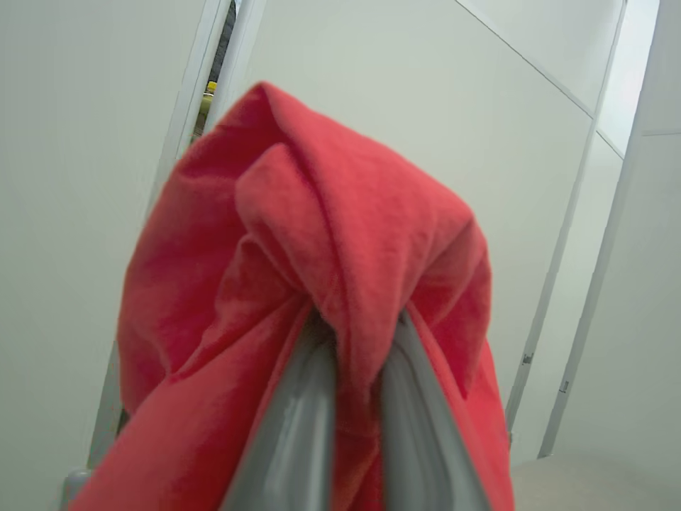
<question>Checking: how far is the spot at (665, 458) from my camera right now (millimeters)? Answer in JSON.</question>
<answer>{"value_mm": 717}</answer>
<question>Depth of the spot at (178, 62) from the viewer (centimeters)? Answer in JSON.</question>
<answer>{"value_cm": 49.7}</answer>
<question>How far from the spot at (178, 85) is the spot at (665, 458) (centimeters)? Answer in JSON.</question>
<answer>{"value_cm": 122.5}</answer>
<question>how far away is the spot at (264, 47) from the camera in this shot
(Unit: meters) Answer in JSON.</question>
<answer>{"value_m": 0.532}</answer>
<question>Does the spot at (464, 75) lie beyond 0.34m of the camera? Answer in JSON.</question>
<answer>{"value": true}</answer>
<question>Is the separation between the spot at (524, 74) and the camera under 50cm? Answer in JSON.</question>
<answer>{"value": false}</answer>
